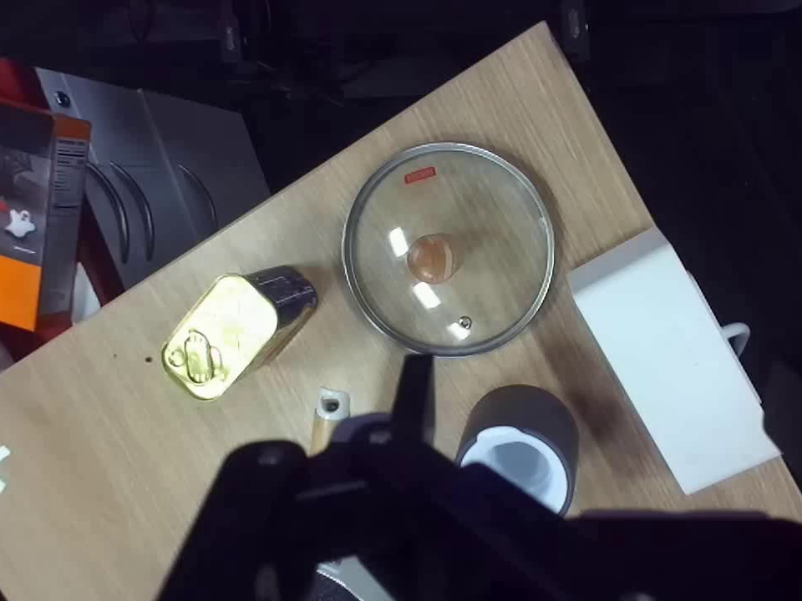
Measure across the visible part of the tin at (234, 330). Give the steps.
True size ≈ 12.1 cm
Endpoints: (184, 388), (291, 267)
Apparent size = sqrt((291 - 184)^2 + (388 - 267)^2) = 162 px
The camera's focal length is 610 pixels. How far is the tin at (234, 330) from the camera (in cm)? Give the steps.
Depth = focal length * true size / apparent size = 610 * 12.1 / 162 = 45.6 cm
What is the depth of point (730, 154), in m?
1.12
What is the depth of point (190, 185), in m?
1.03
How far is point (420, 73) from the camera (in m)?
1.07
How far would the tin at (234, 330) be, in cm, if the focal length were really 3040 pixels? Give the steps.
Depth = focal length * true size / apparent size = 3040 * 12.1 / 162 = 227.1 cm
